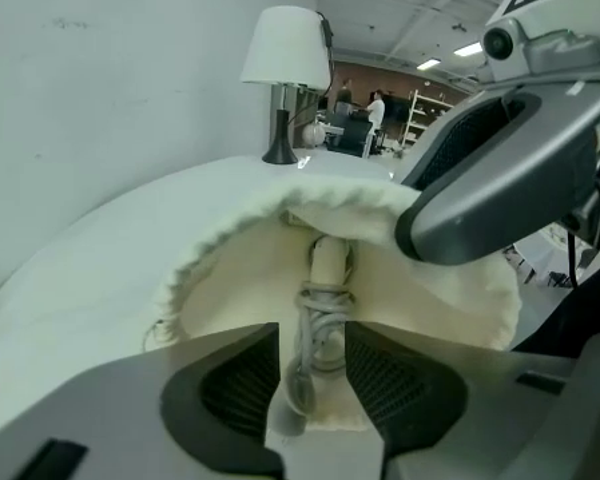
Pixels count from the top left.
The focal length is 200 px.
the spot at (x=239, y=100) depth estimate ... 632 mm
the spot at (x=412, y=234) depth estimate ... 58 mm
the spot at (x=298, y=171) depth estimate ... 469 mm
